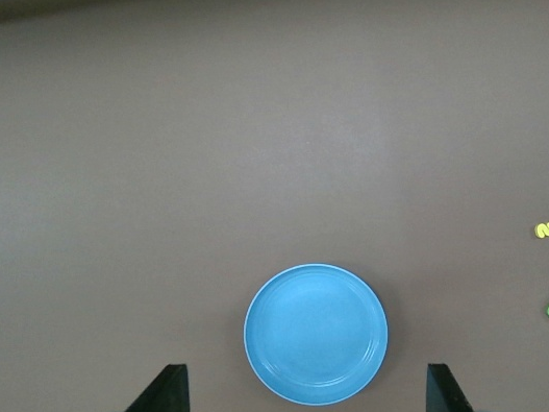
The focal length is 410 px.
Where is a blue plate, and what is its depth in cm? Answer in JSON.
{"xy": [316, 321], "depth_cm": 57.1}
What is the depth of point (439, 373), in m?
0.138
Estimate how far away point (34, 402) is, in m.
0.578
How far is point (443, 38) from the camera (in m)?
0.565
